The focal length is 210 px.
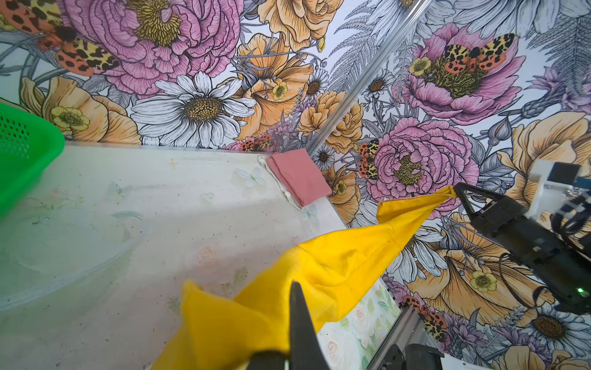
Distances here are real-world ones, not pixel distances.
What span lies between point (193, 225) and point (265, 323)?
0.49 metres

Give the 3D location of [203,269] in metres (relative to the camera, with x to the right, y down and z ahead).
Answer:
(-0.186, 0.188, 0.458)

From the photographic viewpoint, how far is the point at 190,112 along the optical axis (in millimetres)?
601

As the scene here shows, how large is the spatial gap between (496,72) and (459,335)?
76.8 cm

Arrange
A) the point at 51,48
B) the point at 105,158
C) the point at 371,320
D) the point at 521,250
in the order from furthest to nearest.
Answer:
the point at 371,320, the point at 105,158, the point at 51,48, the point at 521,250

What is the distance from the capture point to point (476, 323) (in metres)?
0.65

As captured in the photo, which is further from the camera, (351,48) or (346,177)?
(346,177)

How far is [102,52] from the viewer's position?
413 millimetres

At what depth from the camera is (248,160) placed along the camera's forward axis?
0.78 m

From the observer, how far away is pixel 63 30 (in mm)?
366

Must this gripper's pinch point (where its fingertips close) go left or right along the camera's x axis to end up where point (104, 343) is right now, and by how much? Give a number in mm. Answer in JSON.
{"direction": "left", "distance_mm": 279}

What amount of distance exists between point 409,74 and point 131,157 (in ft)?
3.01

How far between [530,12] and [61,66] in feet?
3.63

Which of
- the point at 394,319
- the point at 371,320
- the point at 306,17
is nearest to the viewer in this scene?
the point at 306,17

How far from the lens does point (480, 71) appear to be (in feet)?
2.02

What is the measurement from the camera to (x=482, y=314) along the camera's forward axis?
63.7 centimetres

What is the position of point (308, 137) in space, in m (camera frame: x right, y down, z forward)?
(0.097, -0.181, 1.001)

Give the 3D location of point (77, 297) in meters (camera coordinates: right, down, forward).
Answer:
(-0.336, 0.178, 0.331)

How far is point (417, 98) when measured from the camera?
0.73m

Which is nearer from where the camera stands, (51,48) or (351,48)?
(51,48)

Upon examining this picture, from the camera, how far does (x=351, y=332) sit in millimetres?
560

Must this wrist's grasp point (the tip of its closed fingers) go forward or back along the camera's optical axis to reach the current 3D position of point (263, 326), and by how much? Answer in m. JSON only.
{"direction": "back", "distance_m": 0.018}

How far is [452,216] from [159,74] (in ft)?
3.06

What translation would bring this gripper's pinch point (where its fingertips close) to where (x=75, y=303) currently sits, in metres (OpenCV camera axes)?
(-0.332, 0.134, 0.231)

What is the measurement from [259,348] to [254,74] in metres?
0.65

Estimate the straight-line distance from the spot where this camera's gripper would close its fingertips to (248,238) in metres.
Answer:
0.50
